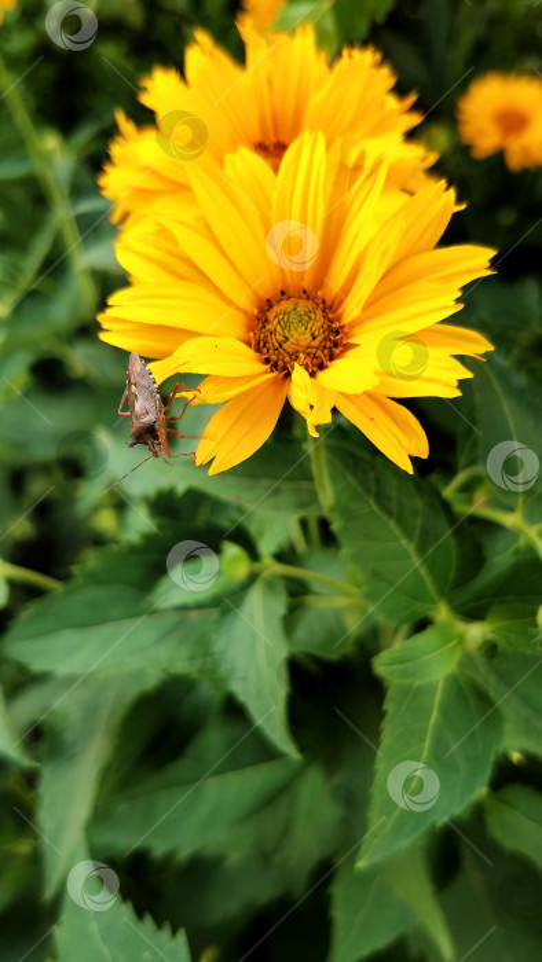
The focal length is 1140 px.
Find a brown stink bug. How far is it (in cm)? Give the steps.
Pixel: (149, 412)
Endpoints: (132, 351), (157, 456)
Span in the image = √((157 − 132)² + (456 − 351)²) = 108 px
Real span ≈ 1.9 cm
Depth = focal length × real span / span in the image = 1140 × 1.9 / 108 = 20.1 cm
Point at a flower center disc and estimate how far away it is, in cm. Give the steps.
Pixel: (297, 334)
Endpoints: (256, 331), (343, 338)
Span in the image = √((343 − 256)² + (338 − 331)²) = 87 px
Real span ≈ 1.7 cm
Depth = focal length × real span / span in the image = 1140 × 1.7 / 87 = 22.3 cm
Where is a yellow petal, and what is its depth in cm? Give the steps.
Pixel: (211, 359)
Endpoints: (152, 366), (260, 358)
Span in the image = √((260 − 152)² + (366 − 358)²) = 108 px
Real span ≈ 1.9 cm
Depth = focal length × real span / span in the image = 1140 × 1.9 / 108 = 20.1 cm
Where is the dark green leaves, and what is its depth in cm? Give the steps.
Pixel: (428, 760)
Endpoints: (370, 865), (467, 679)
Span in the image = √((467 − 370)² + (865 − 679)²) = 210 px
Real span ≈ 4.0 cm
Depth = focal length × real span / span in the image = 1140 × 4.0 / 210 = 21.7 cm
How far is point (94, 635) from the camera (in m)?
0.271
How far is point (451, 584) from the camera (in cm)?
24.3
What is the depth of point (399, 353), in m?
0.193
